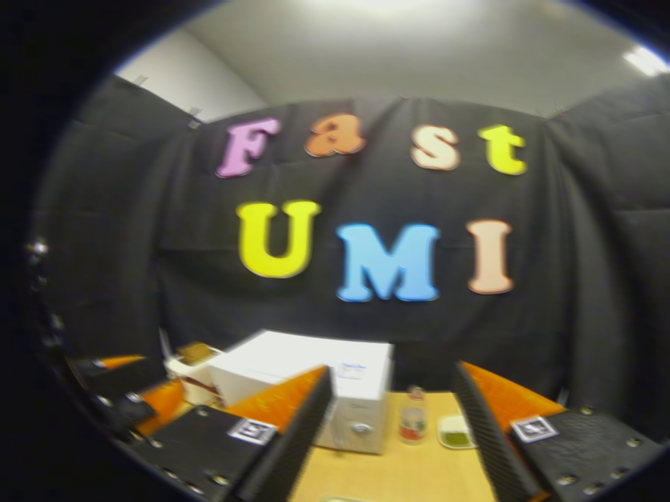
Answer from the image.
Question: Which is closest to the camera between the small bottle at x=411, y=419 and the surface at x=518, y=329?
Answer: small bottle at x=411, y=419

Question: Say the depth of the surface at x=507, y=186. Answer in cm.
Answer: 74.7

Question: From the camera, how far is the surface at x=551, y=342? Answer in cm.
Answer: 60.6

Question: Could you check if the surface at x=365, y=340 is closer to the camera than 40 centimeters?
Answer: no

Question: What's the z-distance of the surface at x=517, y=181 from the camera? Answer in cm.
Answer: 73.7

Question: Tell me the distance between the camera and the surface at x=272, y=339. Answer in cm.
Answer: 64.7

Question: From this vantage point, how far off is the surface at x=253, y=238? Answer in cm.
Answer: 94.0

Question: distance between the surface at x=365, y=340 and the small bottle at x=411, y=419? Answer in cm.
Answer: 42.7

